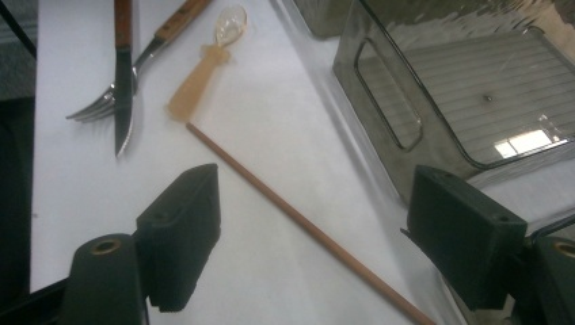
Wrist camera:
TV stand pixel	Not in the image
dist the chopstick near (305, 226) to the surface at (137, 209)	0.114 m
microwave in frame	No
